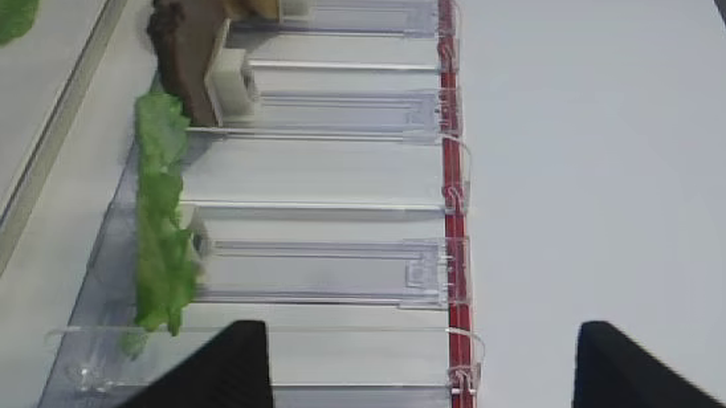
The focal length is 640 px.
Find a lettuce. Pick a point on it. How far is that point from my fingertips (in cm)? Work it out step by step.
Where the fingertips would meet: pixel (425, 352), depth ≈ 12.2 cm
Lettuce: pixel (166, 269), depth ≈ 24.9 cm
Ahead = object depth - fingertip depth = 24.9 - 12.2 = 12.7 cm
Right of the fingertips ≈ -9.9 cm
Down from the fingertips ≈ -0.6 cm
Straight-line distance = √(ahead² + right² + down²) = √(12.7² + (-9.9)² + (-0.6)²) = 16.1 cm
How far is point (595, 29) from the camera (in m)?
0.466
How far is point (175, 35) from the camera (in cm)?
31.8
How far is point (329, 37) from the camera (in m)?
0.450
